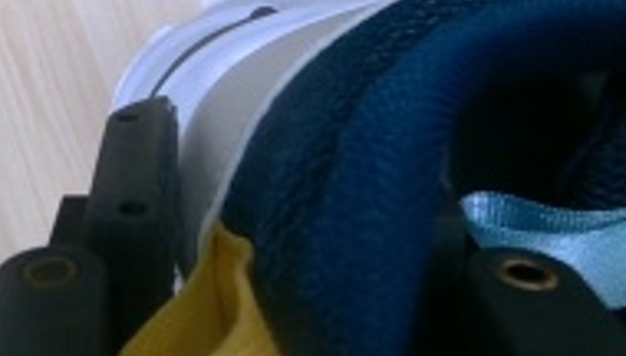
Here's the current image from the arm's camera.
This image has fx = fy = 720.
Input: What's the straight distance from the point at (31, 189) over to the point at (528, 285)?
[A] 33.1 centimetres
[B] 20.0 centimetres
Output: A
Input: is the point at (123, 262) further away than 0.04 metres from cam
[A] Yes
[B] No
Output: A
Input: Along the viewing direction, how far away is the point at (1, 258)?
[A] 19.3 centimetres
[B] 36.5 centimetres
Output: B
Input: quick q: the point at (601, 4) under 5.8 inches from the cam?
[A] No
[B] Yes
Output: B
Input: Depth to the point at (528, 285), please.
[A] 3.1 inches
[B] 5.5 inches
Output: A
